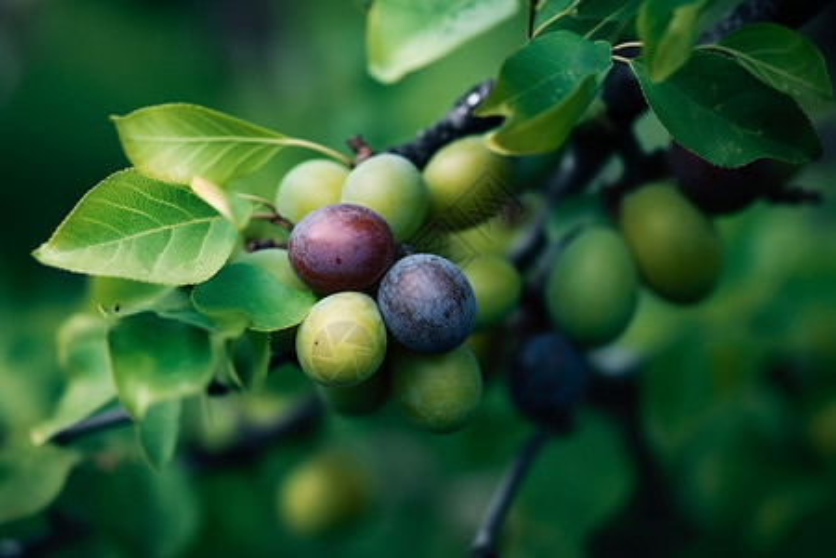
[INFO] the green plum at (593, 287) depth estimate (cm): 36.7
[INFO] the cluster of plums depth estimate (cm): 29.7
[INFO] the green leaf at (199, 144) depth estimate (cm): 30.2
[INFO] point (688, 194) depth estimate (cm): 38.0
